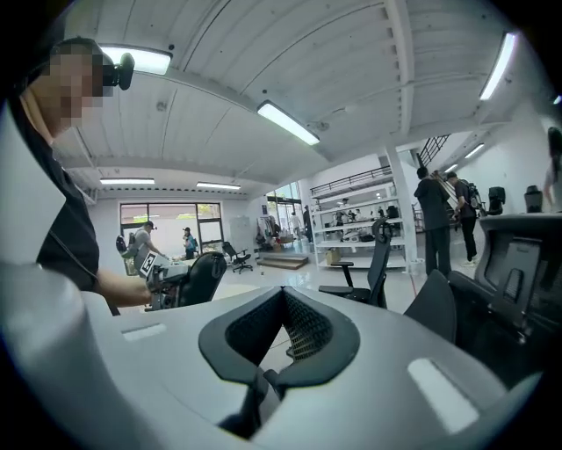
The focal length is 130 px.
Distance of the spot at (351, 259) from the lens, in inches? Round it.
117 in.
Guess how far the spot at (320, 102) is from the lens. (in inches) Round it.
59 in.
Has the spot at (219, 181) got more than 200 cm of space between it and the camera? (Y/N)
Y.
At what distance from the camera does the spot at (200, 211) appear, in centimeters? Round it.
449 cm.
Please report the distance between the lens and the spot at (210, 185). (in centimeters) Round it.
301 cm.
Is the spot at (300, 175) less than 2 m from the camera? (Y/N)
N.
